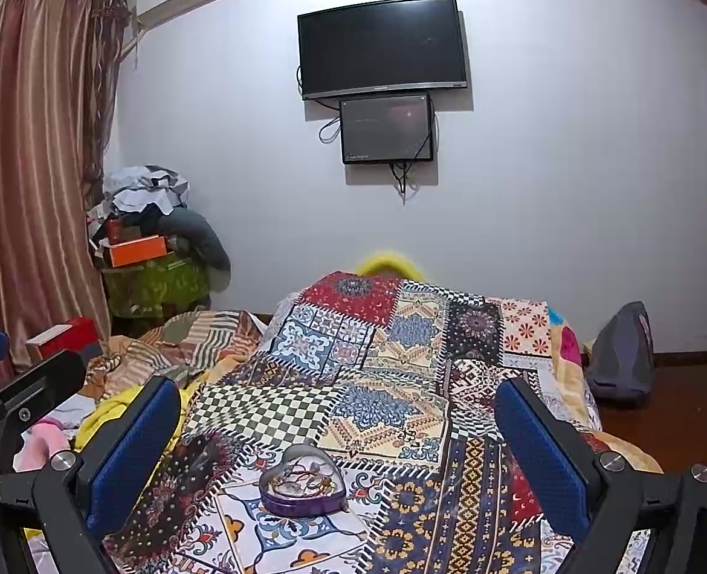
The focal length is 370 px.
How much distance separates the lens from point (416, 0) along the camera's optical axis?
4.033ft

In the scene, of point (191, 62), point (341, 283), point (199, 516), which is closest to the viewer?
point (199, 516)

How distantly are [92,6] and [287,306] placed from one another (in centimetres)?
231.9

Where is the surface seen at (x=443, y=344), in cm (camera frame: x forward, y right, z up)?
(84.9, 21.1, -13.5)

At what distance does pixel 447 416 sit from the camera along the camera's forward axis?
1.871 ft

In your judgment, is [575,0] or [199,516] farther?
[575,0]

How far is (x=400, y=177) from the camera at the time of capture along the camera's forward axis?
1581mm

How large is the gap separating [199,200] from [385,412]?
1771 mm

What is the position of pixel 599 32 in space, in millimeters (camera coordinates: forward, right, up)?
(1086, 1113, 1103)

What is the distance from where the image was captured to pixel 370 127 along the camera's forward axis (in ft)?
4.83

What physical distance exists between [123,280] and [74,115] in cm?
105.0

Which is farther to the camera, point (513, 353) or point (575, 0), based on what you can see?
point (575, 0)

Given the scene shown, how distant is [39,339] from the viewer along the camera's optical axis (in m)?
0.97

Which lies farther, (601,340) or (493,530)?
(601,340)

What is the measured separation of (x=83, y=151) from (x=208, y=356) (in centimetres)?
161.0

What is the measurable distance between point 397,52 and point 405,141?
0.40 meters

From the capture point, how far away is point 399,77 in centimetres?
137.1

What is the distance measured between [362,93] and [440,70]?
354 millimetres

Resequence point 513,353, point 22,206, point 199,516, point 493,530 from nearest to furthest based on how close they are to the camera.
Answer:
point 493,530 → point 199,516 → point 513,353 → point 22,206

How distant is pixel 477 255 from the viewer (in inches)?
62.81

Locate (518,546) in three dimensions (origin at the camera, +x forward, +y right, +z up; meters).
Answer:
(0.273, 0.165, -0.253)

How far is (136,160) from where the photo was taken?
1.94 m

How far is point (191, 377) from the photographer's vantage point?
101.1 cm
